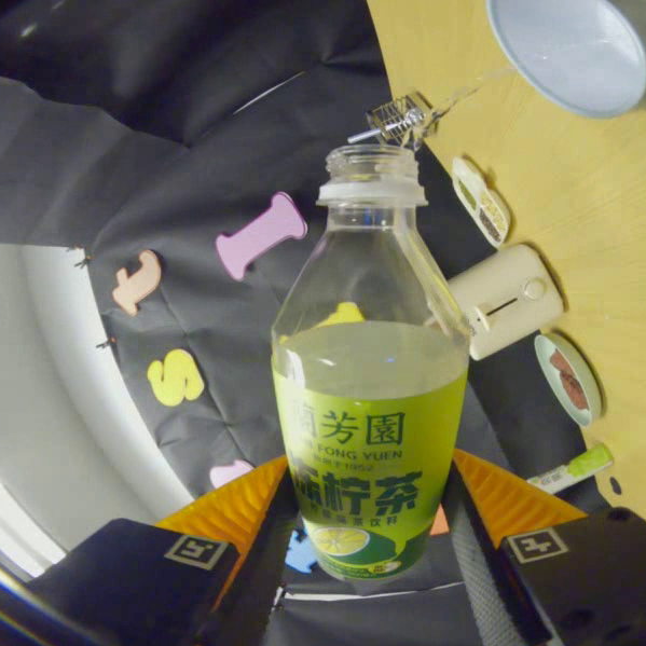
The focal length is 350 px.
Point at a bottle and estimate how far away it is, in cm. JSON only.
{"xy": [369, 330], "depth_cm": 8.8}
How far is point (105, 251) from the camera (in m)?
1.05
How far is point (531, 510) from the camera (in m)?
0.08
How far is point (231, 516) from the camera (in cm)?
8.2
